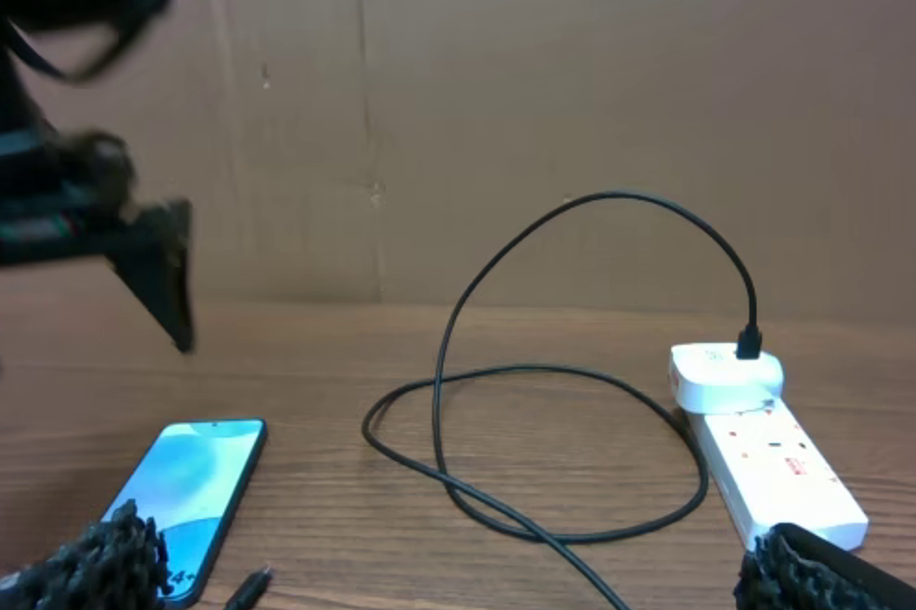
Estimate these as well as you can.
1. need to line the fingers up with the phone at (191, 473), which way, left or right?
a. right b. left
b
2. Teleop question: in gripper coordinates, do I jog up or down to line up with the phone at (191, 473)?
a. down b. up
a
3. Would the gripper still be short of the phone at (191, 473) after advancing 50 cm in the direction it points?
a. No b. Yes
a
